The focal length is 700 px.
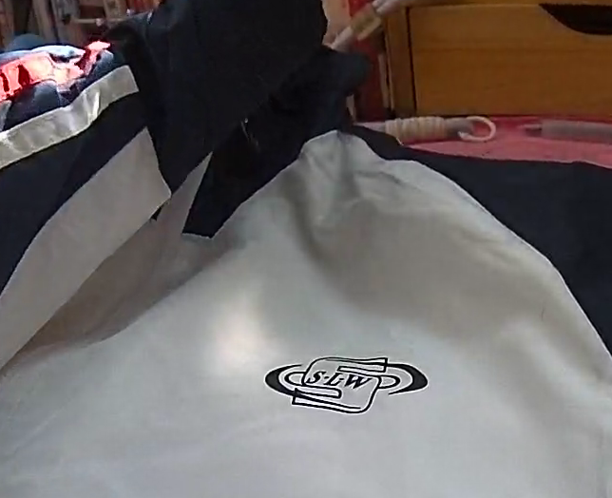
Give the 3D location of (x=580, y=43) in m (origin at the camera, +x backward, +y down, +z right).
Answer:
(-0.385, -0.125, 0.156)

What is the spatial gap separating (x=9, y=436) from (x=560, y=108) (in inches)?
13.63

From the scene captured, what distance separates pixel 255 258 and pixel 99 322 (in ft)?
0.20

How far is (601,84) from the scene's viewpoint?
0.39 m

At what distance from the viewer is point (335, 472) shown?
0.562ft

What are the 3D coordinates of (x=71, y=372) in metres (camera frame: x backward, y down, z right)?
(-0.221, 0.038, -0.077)

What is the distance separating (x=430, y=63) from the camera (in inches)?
16.35

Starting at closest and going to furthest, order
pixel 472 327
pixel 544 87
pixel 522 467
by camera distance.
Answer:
1. pixel 522 467
2. pixel 472 327
3. pixel 544 87

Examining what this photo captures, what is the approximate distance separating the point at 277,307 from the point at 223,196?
6.9 cm

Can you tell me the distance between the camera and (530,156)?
37.4cm

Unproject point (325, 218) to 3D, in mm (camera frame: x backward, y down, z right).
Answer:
(-272, -12, 7)

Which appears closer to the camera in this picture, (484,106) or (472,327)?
(472,327)

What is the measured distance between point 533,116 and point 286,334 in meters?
0.26

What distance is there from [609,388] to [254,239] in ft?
0.48

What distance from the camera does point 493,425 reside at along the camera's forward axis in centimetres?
17.7

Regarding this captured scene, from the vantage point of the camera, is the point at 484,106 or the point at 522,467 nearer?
the point at 522,467

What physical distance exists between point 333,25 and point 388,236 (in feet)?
0.82

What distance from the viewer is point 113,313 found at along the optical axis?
248 mm

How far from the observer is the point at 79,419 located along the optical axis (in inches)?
7.96

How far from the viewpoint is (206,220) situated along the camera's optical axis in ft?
0.93

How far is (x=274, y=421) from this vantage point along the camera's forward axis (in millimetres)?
190

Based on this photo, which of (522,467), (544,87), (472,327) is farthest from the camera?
(544,87)
